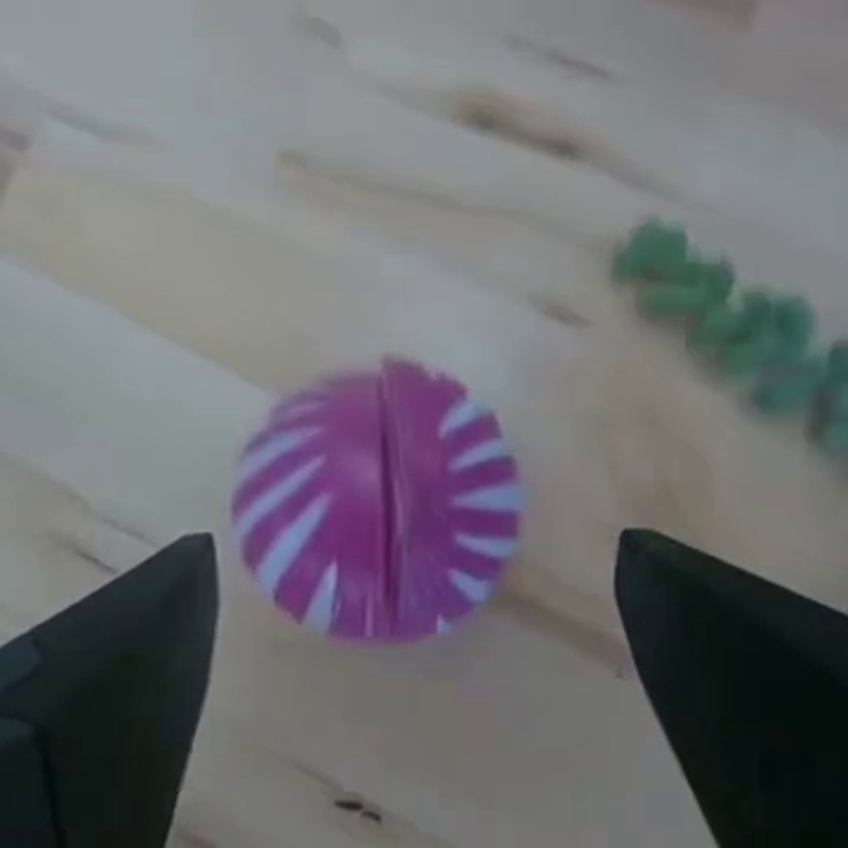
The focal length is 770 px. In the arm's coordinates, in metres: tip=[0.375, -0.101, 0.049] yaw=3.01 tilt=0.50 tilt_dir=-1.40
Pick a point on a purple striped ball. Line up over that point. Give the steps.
Purple striped ball: pixel (378, 491)
Spot straight below the gripper: (429, 552)
Error right in the picture ~ -0.009 m
Error up in the picture ~ 0.011 m
Picture right, in the arm's axes = (cos(yaw), sin(yaw)) = (cos(3.01), sin(3.01)) = (-0.991, 0.131)
Picture up, in the arm's axes = (-sin(yaw), cos(yaw)) = (-0.131, -0.991)
Move = error right * picture right + error up * picture up = -0.009 * (-0.991, 0.131) + 0.011 * (-0.131, -0.991) = (0.007, -0.012) m
New position = tip + move = (0.375, -0.101) + (0.007, -0.012) = (0.382, -0.113) m
Distance to move = sqrt(0.007**2 + (-0.012)**2) = 0.014 m
Lined up before the move (within 0.02 m)? 0.014 < 0.02, so yes
